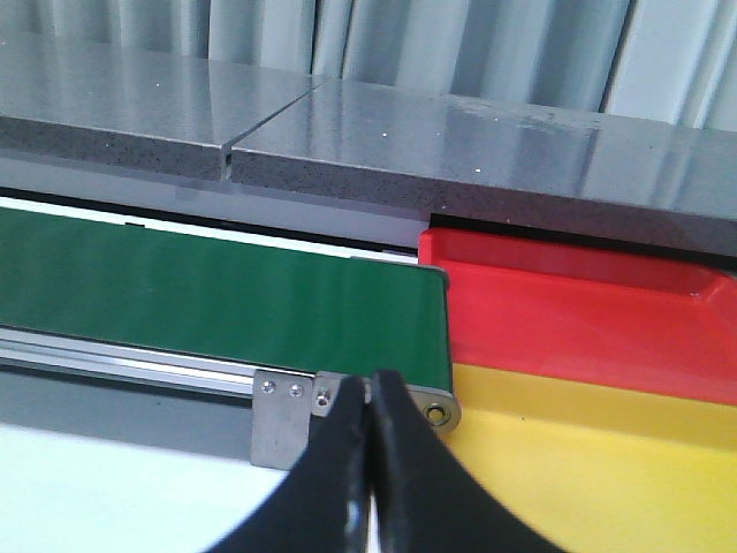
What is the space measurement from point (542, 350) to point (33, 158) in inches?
21.97

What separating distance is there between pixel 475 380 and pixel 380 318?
87 millimetres

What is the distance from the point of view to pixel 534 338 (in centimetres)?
49.7

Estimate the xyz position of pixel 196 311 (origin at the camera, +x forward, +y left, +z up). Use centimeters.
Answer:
(35.0, 10.4, -3.0)

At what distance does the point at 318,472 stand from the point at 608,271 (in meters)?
0.586

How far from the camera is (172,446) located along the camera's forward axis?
34.1 cm

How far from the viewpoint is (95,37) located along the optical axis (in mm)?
1165

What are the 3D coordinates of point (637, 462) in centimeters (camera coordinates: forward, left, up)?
(37.0, -17.6, -12.9)

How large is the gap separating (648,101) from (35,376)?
1.114 m

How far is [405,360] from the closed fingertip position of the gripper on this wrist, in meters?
0.216

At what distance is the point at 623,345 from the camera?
1.653 ft

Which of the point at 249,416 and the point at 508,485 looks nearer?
the point at 508,485

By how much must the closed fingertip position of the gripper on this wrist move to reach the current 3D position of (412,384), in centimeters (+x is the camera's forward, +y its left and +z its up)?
(19.3, -2.3, -3.4)

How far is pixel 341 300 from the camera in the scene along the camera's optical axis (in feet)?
1.259

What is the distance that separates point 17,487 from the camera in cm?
30.3

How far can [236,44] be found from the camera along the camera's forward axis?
119.6 centimetres

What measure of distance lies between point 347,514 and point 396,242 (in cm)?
56.5

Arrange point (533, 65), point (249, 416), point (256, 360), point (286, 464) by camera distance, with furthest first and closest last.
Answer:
point (533, 65) → point (249, 416) → point (286, 464) → point (256, 360)

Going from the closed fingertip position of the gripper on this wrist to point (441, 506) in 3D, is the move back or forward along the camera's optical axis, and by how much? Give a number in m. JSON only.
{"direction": "back", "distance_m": 0.048}

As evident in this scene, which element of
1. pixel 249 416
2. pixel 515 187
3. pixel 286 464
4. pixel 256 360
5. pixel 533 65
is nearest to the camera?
pixel 256 360

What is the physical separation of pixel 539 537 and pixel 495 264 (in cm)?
56.3

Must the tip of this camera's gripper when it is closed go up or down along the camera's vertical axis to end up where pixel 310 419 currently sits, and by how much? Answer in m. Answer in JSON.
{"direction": "down", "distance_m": 0.056}

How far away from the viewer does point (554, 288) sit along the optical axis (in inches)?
23.13

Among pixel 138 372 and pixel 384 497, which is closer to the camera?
pixel 384 497

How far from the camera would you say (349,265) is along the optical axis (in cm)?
43.3

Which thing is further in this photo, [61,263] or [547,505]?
[61,263]

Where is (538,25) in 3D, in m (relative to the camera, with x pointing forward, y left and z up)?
(1.103, -0.335, 0.457)
